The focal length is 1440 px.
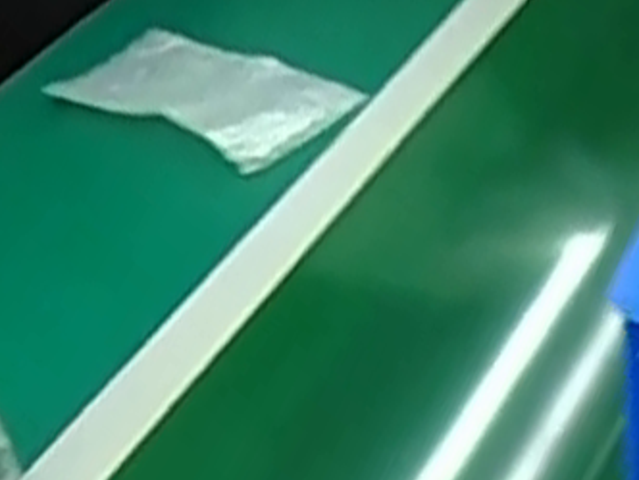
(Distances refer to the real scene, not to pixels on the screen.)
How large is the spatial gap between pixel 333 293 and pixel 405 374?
0.134 m

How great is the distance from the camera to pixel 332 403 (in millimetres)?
1784

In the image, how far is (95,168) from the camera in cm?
107.6

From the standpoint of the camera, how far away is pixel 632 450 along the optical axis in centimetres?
63.9

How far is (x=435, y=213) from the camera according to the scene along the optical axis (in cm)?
160.2

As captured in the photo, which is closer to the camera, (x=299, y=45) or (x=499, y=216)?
(x=299, y=45)

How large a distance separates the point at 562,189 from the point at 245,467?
59.7 centimetres

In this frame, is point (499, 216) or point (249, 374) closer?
point (499, 216)

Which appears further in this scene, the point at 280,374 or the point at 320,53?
the point at 280,374

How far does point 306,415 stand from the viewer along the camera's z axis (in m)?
1.798

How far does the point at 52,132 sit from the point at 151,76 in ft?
0.279

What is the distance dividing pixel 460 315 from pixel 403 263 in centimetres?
9.2

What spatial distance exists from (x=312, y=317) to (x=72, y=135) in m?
0.708

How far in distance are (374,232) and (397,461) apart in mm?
331

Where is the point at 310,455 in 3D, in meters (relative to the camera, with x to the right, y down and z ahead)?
(-0.011, 0.274, 1.821)

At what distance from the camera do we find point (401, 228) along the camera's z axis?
163.6cm

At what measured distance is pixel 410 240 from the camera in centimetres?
163.7

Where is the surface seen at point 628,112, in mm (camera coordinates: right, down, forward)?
(305, -125, 1411)

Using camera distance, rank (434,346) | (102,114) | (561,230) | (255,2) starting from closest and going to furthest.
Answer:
(102,114)
(255,2)
(561,230)
(434,346)

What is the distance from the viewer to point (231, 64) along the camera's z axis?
3.497 ft

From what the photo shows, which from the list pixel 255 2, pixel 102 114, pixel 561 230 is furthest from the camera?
pixel 561 230

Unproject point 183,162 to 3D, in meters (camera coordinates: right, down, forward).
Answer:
(-0.095, -0.054, 1.010)

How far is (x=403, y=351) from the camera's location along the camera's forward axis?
172.7 centimetres
